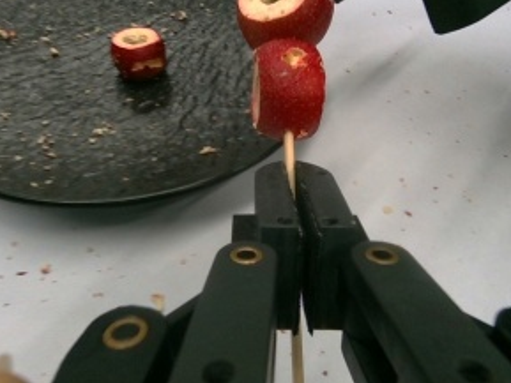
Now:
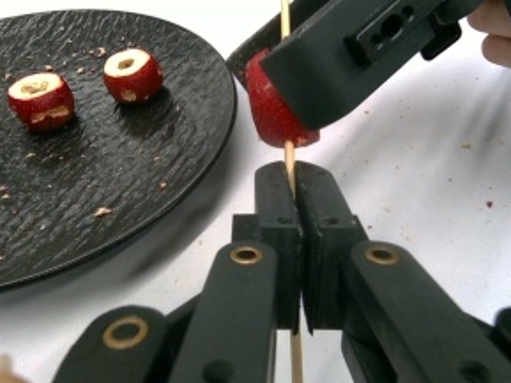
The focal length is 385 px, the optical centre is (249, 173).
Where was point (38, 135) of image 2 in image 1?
[132, 83]
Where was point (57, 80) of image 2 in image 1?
[154, 34]
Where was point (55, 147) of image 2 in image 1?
[150, 95]
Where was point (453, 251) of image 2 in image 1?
[510, 214]
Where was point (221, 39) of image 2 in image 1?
hidden
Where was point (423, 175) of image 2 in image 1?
[481, 150]
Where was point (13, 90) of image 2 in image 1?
[116, 40]
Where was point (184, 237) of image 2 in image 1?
hidden
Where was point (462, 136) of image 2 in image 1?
out of view
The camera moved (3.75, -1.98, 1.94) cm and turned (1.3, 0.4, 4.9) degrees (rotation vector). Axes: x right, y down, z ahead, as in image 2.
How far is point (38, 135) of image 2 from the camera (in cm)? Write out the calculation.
In image 1: (132, 83)
Lens distortion: small
With the camera's turn undone = (132, 83) rotated by (-1.3, -0.4, -4.9) degrees = (123, 102)
Shift in x = 123 - 38 = 85 px
Pixels from centre = 123 - 249 = -126 px
Depth = (focal length * move right - pixels from centre * move ahead) / shift = (385 * 3.75 - (-126) * 1.94) / 85 = (1443.75 - (-244.44)) / 85 = 1688.19 / 85 = 19.9 cm
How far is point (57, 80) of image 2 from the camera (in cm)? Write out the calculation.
In image 1: (154, 34)
Lens distortion: small
With the camera's turn undone = (154, 34) rotated by (-1.3, -0.4, -4.9) degrees = (141, 52)
Shift in x = 141 - 57 = 84 px
Pixels from centre = 141 - 249 = -108 px
Depth = (focal length * move right - pixels from centre * move ahead) / shift = (385 * 3.75 - (-108) * 1.94) / 84 = (1443.75 - (-209.52)) / 84 = 1653.27 / 84 = 19.7 cm
